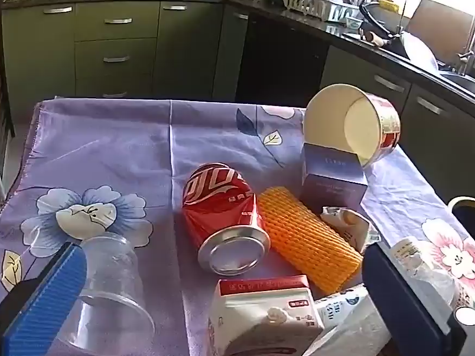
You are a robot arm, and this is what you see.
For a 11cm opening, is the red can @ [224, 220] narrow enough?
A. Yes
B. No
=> A
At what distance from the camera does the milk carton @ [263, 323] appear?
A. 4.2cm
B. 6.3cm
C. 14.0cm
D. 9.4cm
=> C
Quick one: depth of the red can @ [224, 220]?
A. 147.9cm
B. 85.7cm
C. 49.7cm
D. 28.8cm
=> D
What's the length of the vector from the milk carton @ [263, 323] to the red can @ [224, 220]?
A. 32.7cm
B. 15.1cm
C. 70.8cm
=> B
